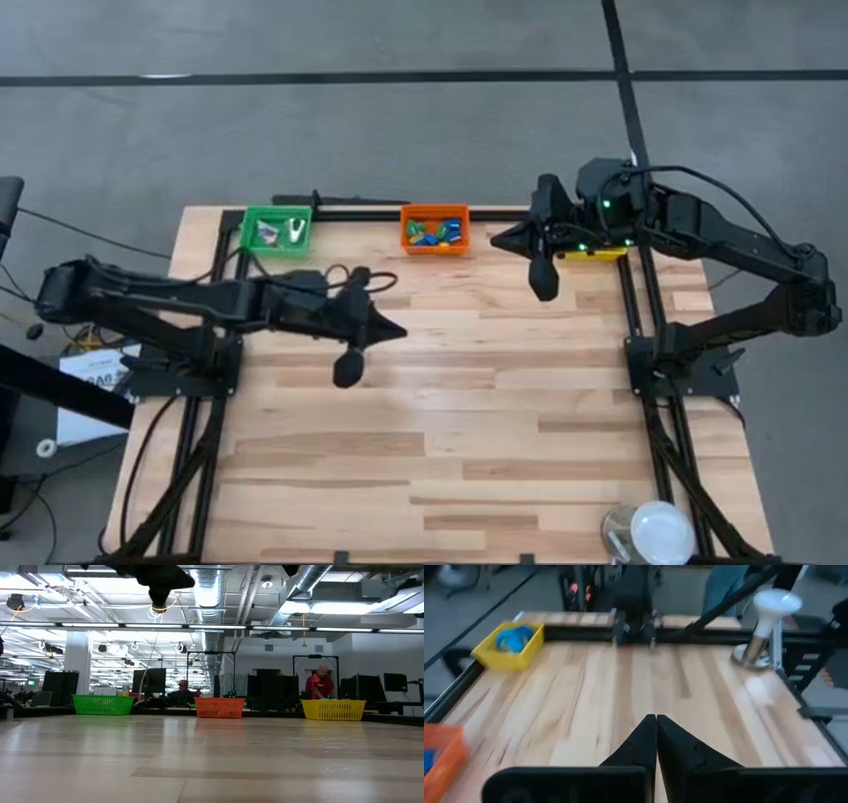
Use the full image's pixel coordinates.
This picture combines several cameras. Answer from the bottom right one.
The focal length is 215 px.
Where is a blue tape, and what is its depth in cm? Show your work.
Position in the image: (514, 636)
Endpoints: (496, 644), (531, 636)
Size in the image = √((531 − 496)² + (644 − 636)²) = 36 px
Real size ≈ 8.4 cm
Distance from the camera = focal length × real size ÷ size in the image = 215 × 8.4 ÷ 36 = 50.2 cm
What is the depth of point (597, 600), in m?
2.46
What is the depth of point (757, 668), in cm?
53.6
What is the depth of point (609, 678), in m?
0.50
